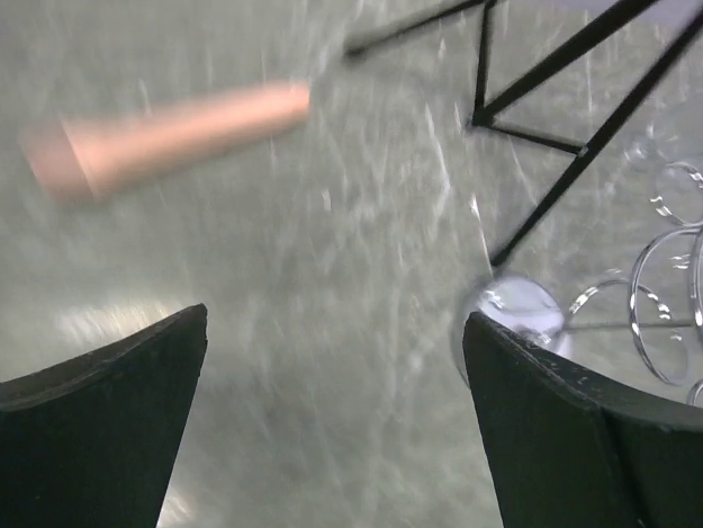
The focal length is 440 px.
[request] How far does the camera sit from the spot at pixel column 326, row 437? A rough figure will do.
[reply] I'd say 0.39 meters.
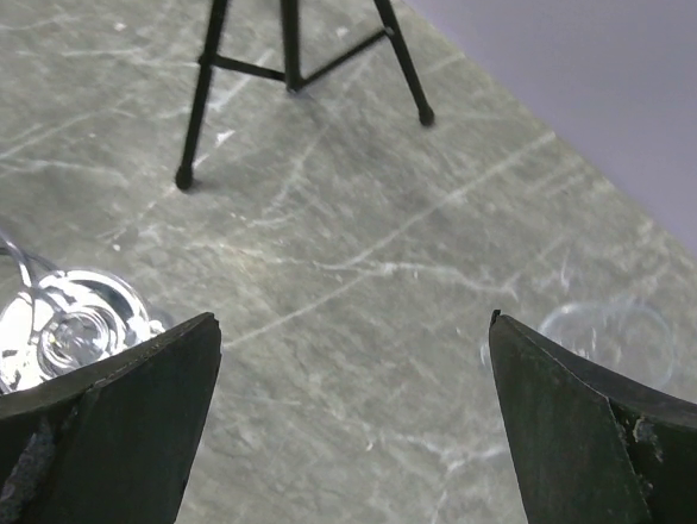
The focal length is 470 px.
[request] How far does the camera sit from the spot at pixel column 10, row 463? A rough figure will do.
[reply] I'd say 0.07 meters.
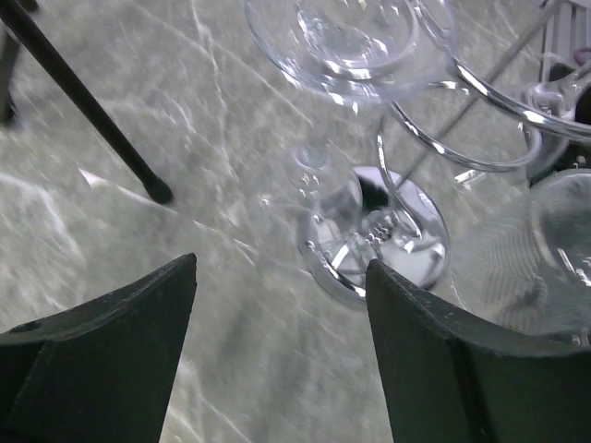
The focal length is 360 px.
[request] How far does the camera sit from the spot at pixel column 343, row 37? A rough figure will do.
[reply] I'd say 0.12 meters.
